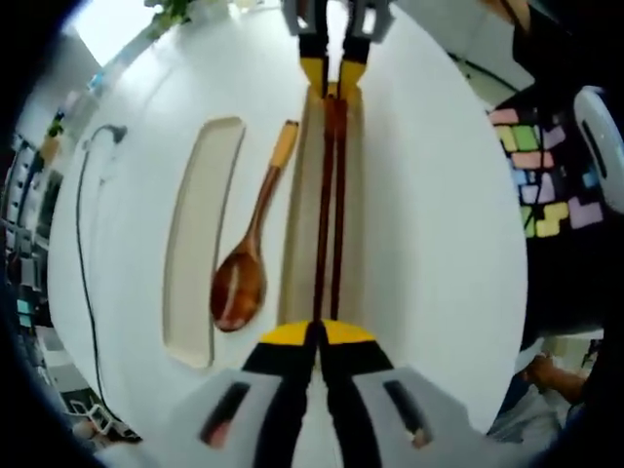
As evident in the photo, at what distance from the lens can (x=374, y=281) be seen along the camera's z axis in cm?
14.2

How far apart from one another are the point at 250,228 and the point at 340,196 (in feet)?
0.25

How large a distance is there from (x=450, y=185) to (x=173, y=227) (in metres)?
0.27

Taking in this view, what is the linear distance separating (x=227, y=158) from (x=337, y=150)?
4.10 inches

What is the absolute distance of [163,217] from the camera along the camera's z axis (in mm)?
164

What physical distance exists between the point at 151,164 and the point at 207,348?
224 millimetres

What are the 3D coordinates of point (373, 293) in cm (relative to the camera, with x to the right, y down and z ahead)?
(4.1, 4.6, 14.0)

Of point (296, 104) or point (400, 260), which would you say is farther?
point (296, 104)

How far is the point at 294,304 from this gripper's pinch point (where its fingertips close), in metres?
0.02

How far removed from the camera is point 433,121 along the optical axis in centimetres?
17.6

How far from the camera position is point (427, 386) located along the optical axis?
0.146 feet

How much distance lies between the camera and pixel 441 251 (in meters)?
0.14

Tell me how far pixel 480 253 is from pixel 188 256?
26.1 cm

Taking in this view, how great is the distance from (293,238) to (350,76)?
0.14m

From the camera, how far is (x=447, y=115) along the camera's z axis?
178mm

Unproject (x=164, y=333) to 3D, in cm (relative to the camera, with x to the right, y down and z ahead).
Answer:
(-14.9, 10.0, 13.6)

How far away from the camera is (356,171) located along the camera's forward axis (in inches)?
6.42

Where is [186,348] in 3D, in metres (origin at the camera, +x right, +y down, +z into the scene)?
(-0.119, 0.107, 0.133)

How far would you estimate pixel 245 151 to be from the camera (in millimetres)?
174

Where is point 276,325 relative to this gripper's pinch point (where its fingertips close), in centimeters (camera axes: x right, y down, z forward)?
(-2.8, 1.8, 1.1)

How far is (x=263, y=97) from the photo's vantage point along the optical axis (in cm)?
19.3

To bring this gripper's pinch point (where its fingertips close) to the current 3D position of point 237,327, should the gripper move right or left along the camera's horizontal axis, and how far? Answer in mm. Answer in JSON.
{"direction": "left", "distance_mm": 55}

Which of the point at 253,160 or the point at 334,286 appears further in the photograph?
the point at 253,160

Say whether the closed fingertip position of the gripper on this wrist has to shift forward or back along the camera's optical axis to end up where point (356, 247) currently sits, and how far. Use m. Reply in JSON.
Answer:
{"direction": "forward", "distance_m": 0.024}

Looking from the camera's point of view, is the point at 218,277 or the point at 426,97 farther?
the point at 426,97
